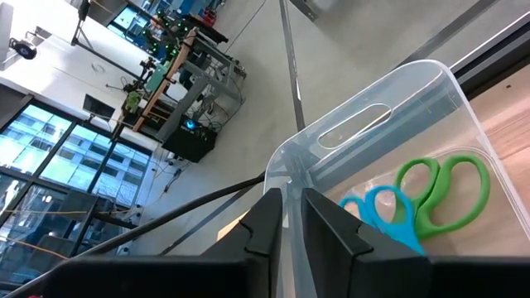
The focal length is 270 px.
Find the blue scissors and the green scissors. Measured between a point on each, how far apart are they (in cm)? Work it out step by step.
Blue scissors: pixel (400, 231), depth ~ 18.4 cm
Green scissors: pixel (426, 202), depth ~ 18.8 cm
Offset across the image ~ 2.8 cm
Depth offset = 18.8 - 18.4 = 0.4 cm
Straight-line distance = sqrt(offset across the image**2 + depth offset**2) = sqrt(2.8**2 + 0.4**2) = 2.8 cm
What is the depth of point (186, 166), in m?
3.663
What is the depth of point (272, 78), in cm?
274.4
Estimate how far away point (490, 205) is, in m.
0.161
